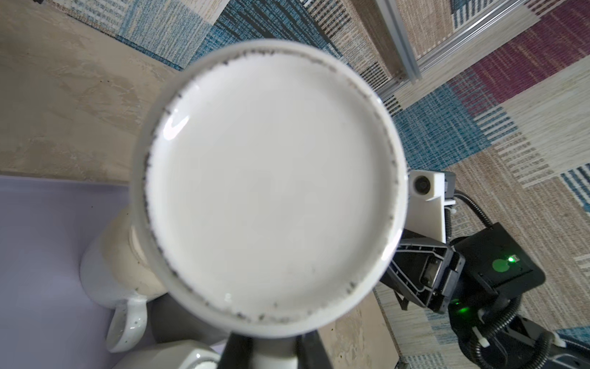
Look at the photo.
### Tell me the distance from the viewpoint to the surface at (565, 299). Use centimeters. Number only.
56.5

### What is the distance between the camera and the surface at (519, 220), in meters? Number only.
0.620

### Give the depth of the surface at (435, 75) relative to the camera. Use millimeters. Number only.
761

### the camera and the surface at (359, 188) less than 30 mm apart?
no

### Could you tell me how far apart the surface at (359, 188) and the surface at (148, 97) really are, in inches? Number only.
17.3

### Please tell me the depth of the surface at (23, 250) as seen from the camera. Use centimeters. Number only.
20.1

